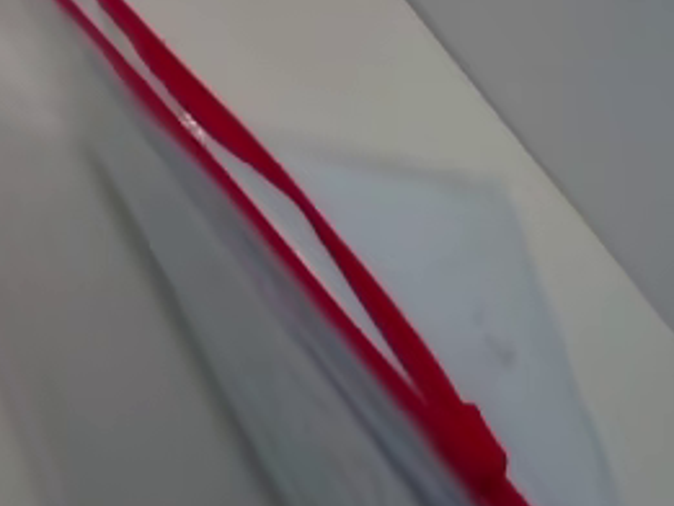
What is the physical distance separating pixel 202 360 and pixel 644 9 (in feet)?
0.61

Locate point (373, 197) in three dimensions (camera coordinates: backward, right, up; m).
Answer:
(-0.452, 0.010, 0.016)

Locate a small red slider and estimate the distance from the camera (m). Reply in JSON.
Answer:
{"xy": [471, 440], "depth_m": 0.413}

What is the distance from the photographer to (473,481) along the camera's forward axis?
15.93 inches

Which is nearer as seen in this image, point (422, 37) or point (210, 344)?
point (210, 344)

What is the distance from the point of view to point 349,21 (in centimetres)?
49.9

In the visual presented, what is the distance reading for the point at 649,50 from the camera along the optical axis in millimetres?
476

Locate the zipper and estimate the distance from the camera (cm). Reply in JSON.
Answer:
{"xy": [272, 197], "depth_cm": 43.2}

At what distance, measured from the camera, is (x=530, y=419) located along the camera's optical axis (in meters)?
0.43

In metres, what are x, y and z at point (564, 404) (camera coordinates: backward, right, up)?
(-0.439, 0.064, -0.042)

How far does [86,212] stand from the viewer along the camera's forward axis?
1.294 ft

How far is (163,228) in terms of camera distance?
404 millimetres

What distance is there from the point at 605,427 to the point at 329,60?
14.0 centimetres

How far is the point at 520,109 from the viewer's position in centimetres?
51.6

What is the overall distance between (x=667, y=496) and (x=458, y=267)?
8.6 cm

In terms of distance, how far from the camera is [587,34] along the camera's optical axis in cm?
49.1
